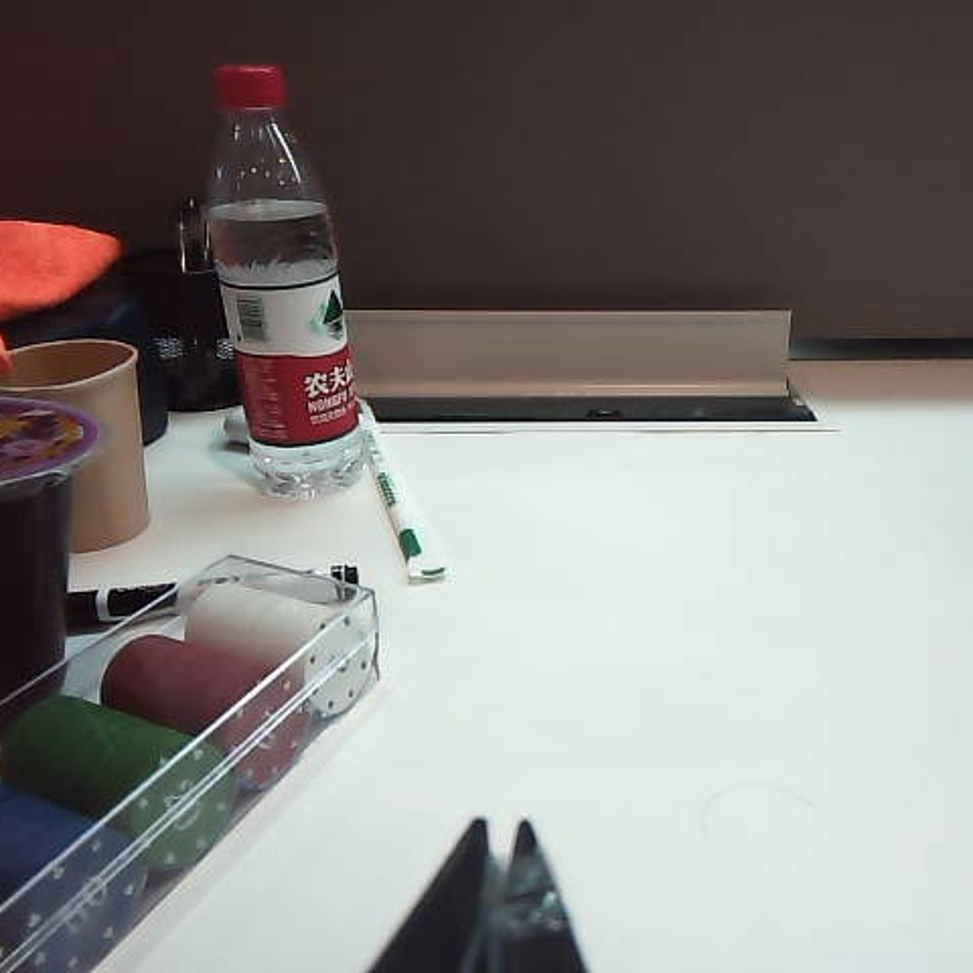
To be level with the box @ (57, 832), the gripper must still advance 4.8 inches.
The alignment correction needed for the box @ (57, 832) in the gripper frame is 5.7 inches to the left and 5.4 inches down.
